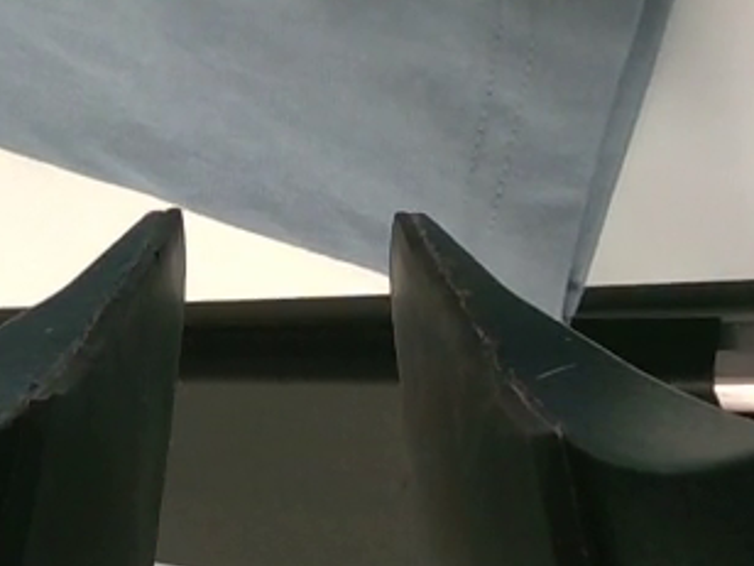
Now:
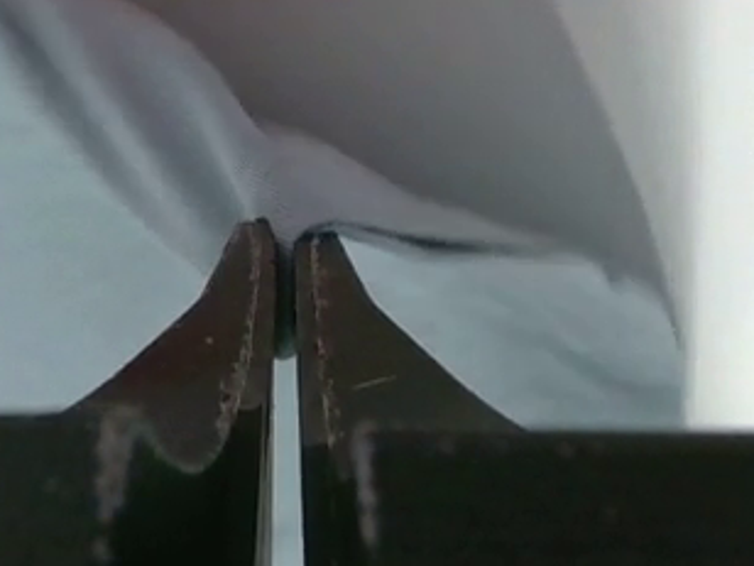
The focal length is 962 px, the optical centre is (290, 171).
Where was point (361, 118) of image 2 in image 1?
out of view
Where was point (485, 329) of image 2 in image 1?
out of view
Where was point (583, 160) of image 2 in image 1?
out of view
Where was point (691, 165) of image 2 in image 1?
out of view
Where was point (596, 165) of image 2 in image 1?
out of view
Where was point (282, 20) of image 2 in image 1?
out of view
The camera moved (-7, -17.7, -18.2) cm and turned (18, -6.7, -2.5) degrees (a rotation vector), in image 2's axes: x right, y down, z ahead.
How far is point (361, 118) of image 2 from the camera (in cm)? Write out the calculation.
Same point in image 1: out of view, so can't triangulate
Estimated depth ~ 32.1 cm
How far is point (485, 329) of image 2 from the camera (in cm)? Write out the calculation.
Same point in image 1: out of view, so can't triangulate
Estimated depth ~ 29.8 cm
